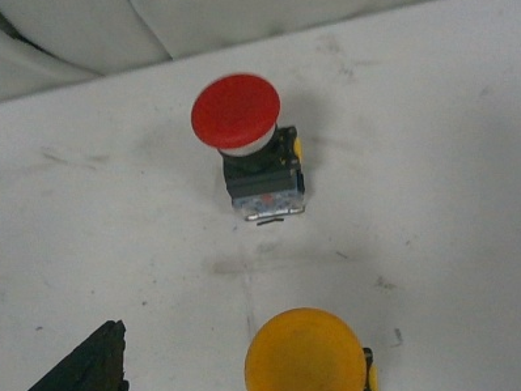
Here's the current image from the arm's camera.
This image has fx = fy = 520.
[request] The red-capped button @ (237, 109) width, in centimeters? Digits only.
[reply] 3.8
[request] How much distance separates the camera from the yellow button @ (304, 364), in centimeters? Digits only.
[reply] 16.1
